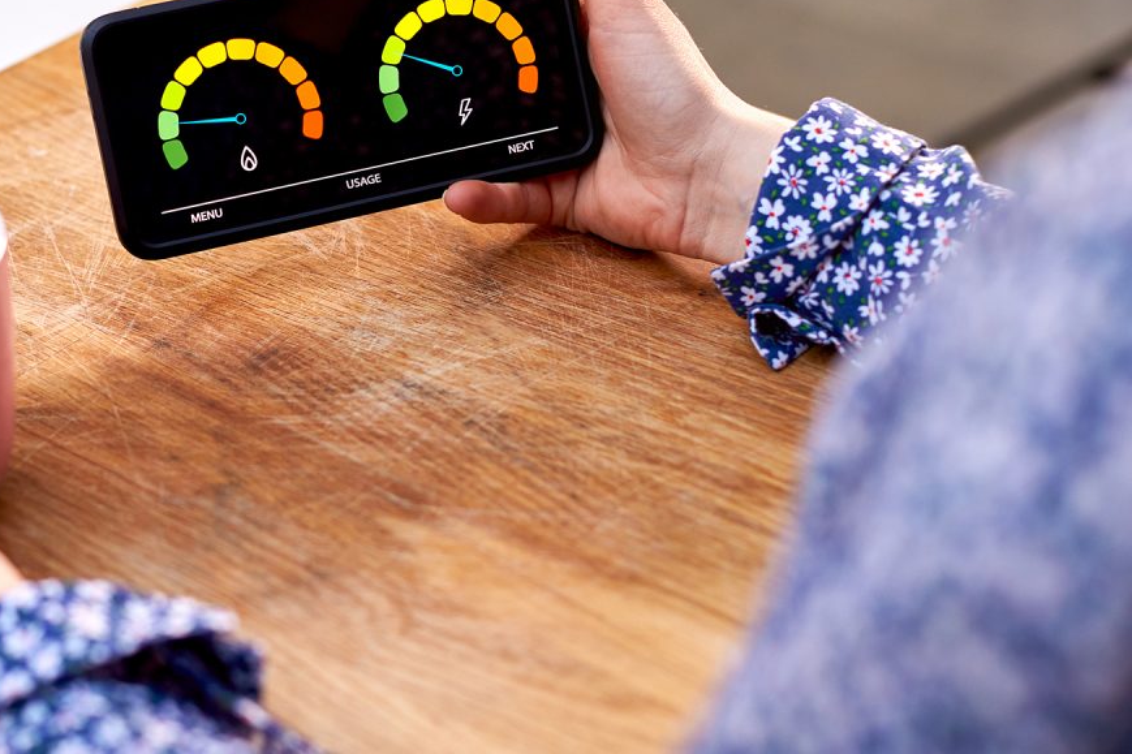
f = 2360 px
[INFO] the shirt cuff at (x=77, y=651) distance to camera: 0.57 metres.
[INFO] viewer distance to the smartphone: 0.75 metres.
